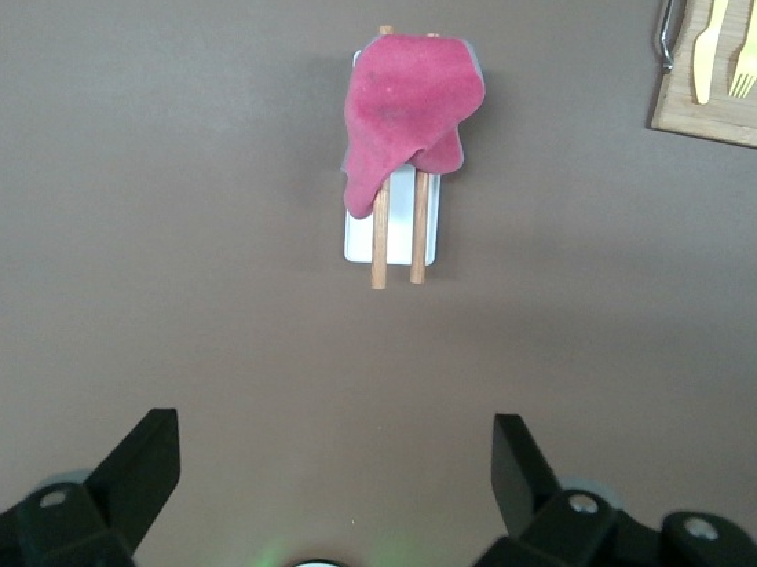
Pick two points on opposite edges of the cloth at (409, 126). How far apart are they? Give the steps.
Physical size ≈ 9.9 cm
Endpoints: (347, 126), (457, 126)
Size in the image = 457 - 347 = 110 px
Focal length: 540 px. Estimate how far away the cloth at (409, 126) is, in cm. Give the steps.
Depth = focal length × physical size / size in the image = 540 × 9.9 / 110 = 48.6 cm
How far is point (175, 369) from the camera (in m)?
0.666
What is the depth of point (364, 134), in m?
0.473
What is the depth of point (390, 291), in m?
0.645
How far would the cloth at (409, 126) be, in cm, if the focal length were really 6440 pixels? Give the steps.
Depth = focal length × physical size / size in the image = 6440 × 9.9 / 110 = 579.6 cm
